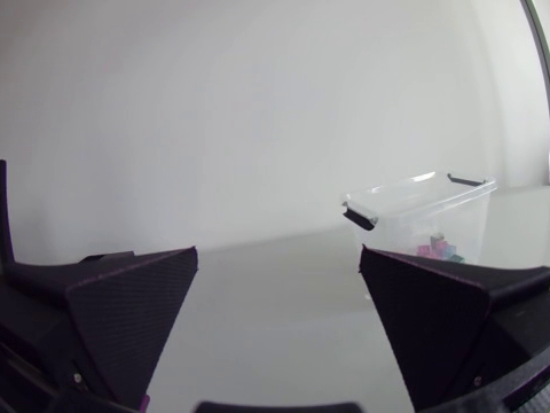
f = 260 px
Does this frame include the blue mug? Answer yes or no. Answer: no
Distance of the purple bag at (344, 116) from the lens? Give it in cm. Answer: This image doesn't seem to have a purple bag in it.
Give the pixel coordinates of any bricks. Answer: (439, 248)
